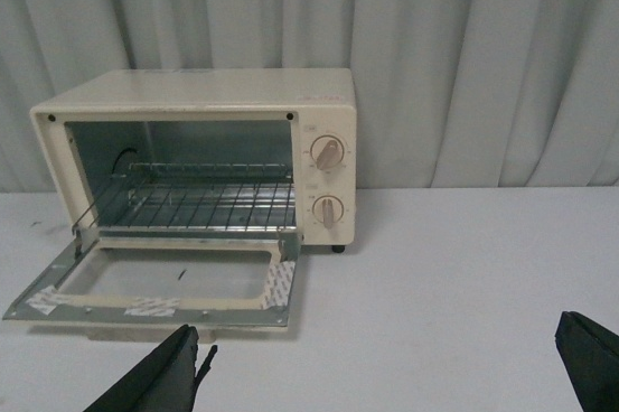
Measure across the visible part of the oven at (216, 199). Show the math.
Actual size ≈ 34.6 cm
Edges: (62, 199), (354, 199)
Size in the image = 354 − 62 = 292 px
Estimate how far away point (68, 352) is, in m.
0.442
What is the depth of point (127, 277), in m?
0.532
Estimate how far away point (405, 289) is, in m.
0.534
